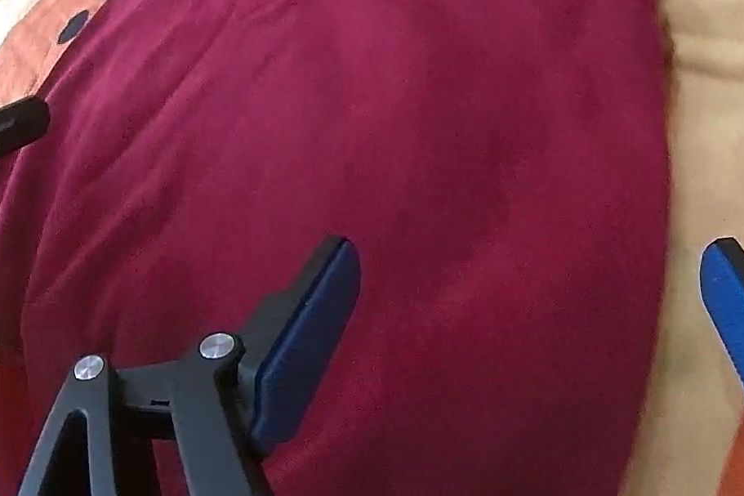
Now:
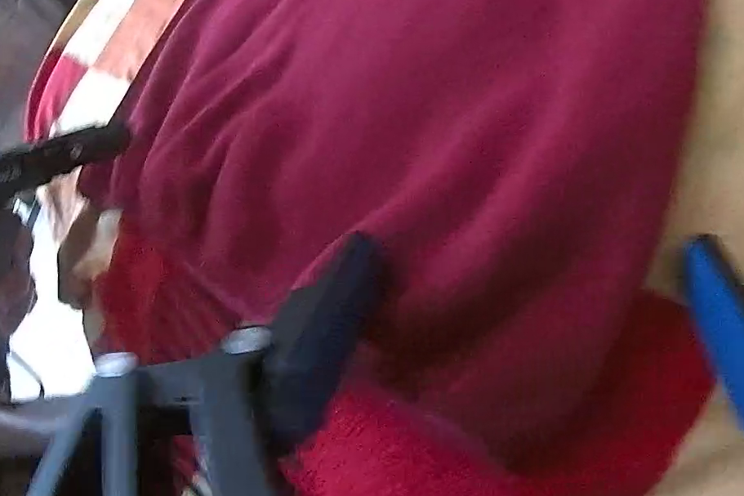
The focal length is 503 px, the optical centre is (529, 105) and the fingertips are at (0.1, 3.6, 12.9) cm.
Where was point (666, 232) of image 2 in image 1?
[636, 452]
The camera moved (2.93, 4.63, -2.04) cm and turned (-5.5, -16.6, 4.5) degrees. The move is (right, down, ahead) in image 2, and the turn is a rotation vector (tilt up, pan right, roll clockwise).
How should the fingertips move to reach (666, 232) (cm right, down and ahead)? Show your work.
Same point in image 1: (636, 452)
Lens distortion: too large to triangulate
Estimated depth ≈ 12.6 cm
Right of the camera ≈ 3.6 cm
Down from the camera ≈ 3.3 cm
Offset = (right, down, depth) − fingertips = (3.6, 3.3, 12.6) − (0.1, 3.6, 12.9) = (3.5, -0.3, -0.3) cm
If I closed now, would that point be between the fingertips? maybe
